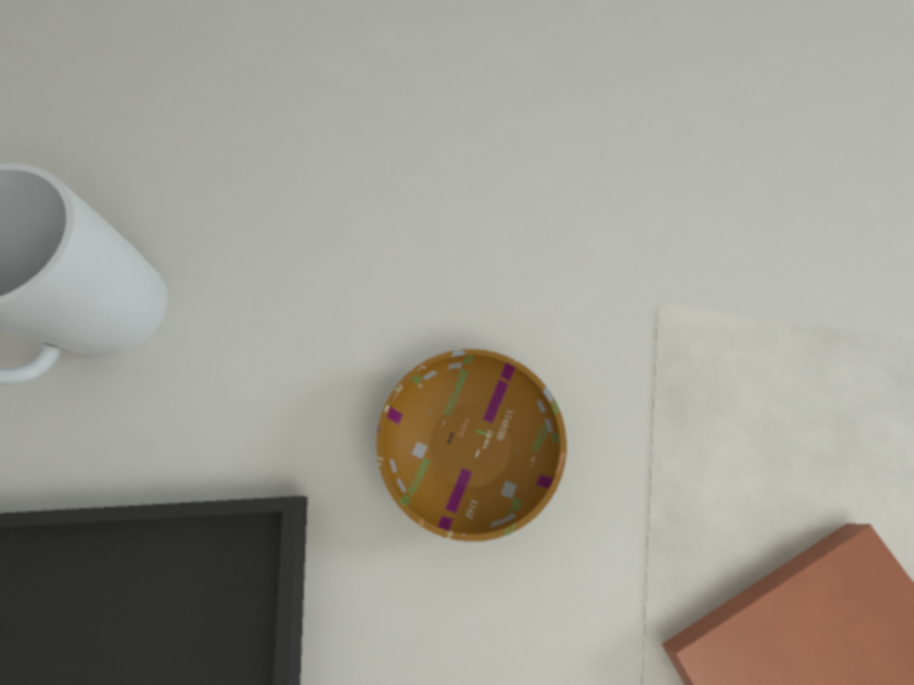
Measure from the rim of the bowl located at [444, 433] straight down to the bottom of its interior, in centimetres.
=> 2.7 cm
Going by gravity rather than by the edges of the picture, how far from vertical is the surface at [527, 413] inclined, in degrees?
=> 52 degrees
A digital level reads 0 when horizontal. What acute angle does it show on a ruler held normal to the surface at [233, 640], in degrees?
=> 90 degrees
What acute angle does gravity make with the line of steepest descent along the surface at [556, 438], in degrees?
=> 26 degrees
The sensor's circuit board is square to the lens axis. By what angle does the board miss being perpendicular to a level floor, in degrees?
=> 72 degrees
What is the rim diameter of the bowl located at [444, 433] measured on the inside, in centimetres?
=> 10.3 cm
